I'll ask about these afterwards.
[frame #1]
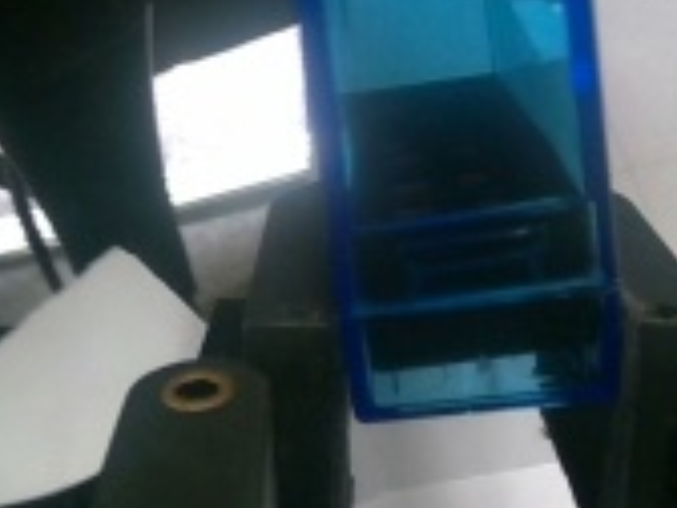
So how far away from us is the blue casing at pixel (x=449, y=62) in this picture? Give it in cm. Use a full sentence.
Relative to the camera, the blue casing at pixel (x=449, y=62) sits at a depth of 8.4 cm.
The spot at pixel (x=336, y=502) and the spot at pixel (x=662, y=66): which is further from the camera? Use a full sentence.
Of the two, the spot at pixel (x=336, y=502) and the spot at pixel (x=662, y=66), the farther is the spot at pixel (x=662, y=66).
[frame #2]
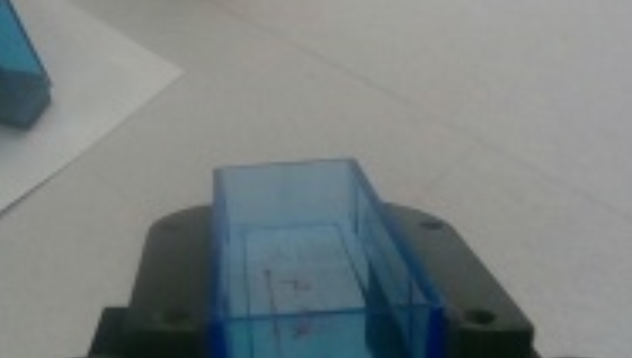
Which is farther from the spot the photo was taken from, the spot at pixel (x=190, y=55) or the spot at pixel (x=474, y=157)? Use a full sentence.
In terms of distance to the camera, between the spot at pixel (x=190, y=55) and the spot at pixel (x=474, y=157) the larger belongs to the spot at pixel (x=190, y=55).
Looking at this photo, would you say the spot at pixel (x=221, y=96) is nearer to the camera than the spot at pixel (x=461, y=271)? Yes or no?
No.
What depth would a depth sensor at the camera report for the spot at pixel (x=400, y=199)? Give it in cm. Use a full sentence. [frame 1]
The spot at pixel (x=400, y=199) appears at a camera distance of 8.2 cm.
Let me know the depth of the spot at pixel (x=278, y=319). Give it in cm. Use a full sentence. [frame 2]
The spot at pixel (x=278, y=319) sits 7.9 cm from the camera.
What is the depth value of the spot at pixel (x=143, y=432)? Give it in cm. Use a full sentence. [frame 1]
The spot at pixel (x=143, y=432) lies at roughly 6.8 cm from the camera.
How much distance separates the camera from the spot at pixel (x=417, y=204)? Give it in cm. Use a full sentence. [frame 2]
Seen from the camera, the spot at pixel (x=417, y=204) lies at a depth of 23.2 cm.
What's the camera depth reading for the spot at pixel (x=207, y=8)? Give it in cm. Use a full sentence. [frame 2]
From where the picture was taken, the spot at pixel (x=207, y=8) is about 30.6 cm away.
